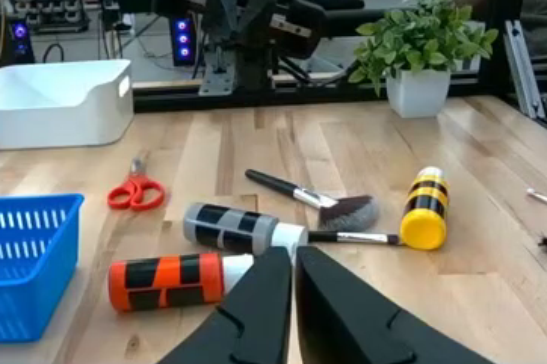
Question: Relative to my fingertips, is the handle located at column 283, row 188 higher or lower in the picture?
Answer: higher

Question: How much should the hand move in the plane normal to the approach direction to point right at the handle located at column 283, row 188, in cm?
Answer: 2.2 to the right and 11.6 down

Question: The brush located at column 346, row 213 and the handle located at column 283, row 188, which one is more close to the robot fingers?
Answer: brush

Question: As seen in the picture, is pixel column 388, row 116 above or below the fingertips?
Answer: above

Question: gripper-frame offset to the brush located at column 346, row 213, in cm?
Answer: 7.2 to the right, 11.4 down and 28.6 forward

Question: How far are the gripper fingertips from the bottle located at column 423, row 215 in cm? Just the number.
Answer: 29.6

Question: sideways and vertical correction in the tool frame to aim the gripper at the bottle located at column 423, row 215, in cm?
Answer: 12.4 to the right and 9.9 down

